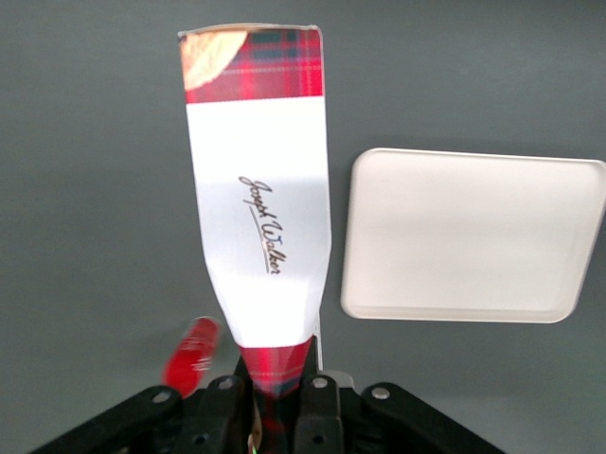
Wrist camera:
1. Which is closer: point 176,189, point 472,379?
Point 176,189.
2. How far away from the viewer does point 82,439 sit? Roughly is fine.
About 0.09 meters.
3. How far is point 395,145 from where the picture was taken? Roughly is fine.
About 0.51 meters.
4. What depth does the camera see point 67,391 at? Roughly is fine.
About 0.63 meters.
